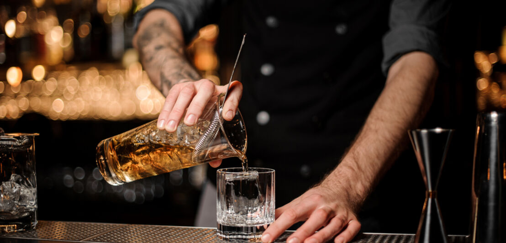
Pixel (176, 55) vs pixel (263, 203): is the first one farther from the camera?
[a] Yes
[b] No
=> [a]
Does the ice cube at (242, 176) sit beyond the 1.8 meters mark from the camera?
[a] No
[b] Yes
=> [a]
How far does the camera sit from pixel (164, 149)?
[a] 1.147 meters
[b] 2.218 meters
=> [a]
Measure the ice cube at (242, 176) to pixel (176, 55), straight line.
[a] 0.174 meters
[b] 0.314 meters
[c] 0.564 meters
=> [c]
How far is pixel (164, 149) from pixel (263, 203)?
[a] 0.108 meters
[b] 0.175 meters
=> [b]
